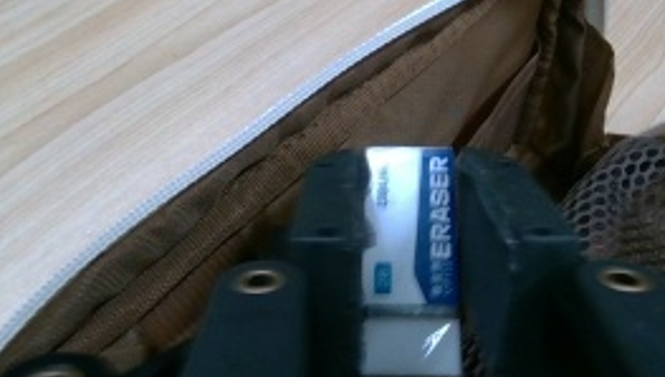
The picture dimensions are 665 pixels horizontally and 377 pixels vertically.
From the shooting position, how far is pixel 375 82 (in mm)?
118

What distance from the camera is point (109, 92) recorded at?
0.242 meters

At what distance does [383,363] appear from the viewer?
3.79 inches

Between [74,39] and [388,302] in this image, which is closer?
[388,302]

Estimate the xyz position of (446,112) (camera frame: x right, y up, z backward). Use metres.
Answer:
(0.031, 0.020, -0.148)

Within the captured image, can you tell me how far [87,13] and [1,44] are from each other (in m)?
0.038

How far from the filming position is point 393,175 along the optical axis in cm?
11.4

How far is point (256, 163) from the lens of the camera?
0.339ft

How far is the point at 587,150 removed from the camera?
0.604 feet

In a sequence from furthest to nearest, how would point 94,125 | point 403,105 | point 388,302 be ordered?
point 94,125 → point 403,105 → point 388,302

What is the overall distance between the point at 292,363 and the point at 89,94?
0.698ft

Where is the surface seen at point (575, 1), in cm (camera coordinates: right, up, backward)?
(7.0, 5.4, -15.4)

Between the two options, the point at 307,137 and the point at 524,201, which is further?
the point at 307,137

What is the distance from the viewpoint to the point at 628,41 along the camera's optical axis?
0.856 ft

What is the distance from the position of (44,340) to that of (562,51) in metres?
0.161

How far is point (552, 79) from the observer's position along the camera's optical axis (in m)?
0.182

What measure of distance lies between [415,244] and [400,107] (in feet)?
0.116
